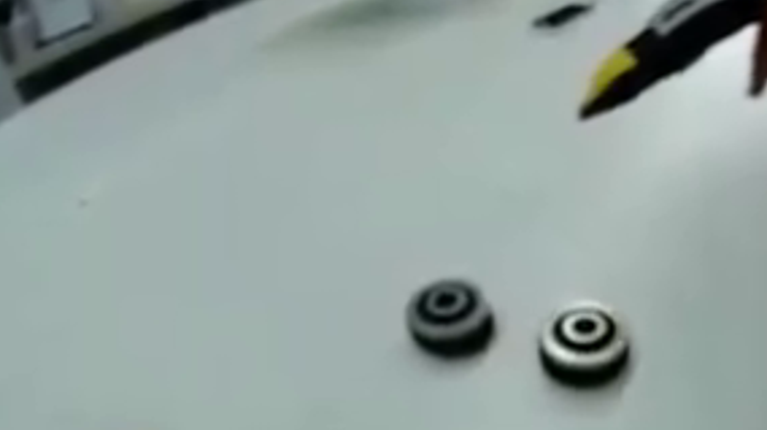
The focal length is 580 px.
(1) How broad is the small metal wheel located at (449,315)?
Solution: About 4.1 centimeters.
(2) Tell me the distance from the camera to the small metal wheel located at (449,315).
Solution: About 27.9 centimeters.
